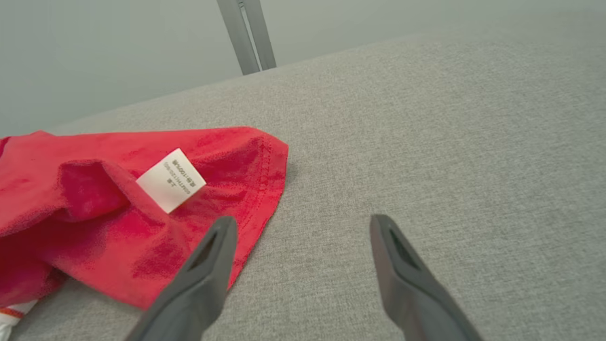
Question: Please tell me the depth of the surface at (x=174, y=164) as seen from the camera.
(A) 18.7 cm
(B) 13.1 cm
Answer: A

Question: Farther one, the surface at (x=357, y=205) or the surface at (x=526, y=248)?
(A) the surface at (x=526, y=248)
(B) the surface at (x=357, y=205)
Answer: B

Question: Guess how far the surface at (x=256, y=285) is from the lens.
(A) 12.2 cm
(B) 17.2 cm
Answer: B

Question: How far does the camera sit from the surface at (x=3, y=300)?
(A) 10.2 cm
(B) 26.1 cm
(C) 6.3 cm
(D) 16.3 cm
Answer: D

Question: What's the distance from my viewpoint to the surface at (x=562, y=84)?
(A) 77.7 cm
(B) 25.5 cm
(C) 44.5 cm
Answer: B

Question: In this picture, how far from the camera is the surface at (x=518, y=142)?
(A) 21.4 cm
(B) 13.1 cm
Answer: A

